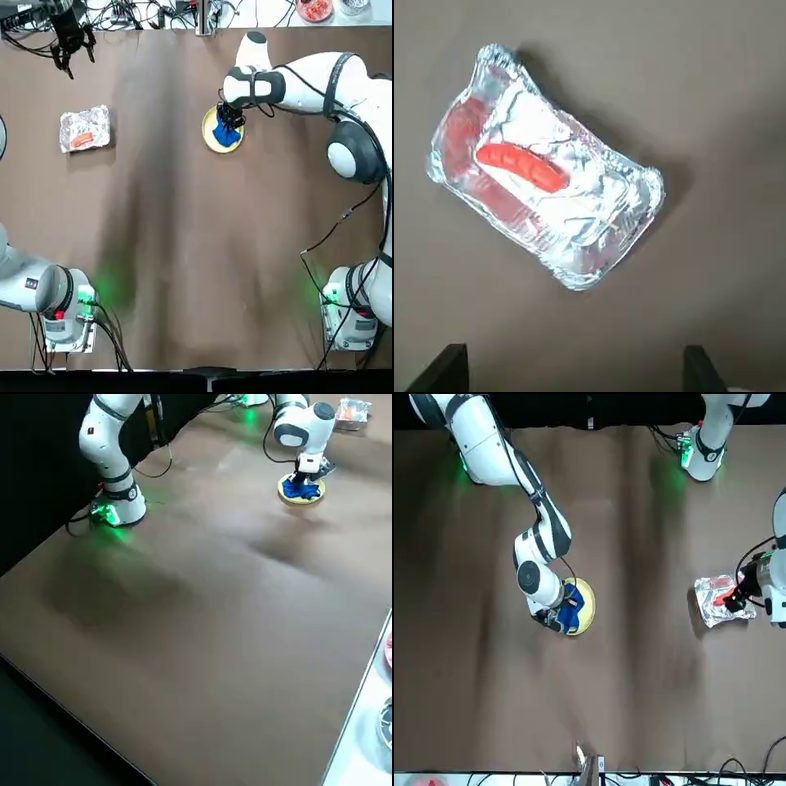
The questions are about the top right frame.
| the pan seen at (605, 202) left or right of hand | right |
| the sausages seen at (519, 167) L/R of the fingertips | left |
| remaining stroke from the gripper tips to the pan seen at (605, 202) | 24.9 centimeters |
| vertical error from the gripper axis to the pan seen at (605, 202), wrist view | 5.1 centimeters up |
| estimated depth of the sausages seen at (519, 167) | 40.0 centimeters |
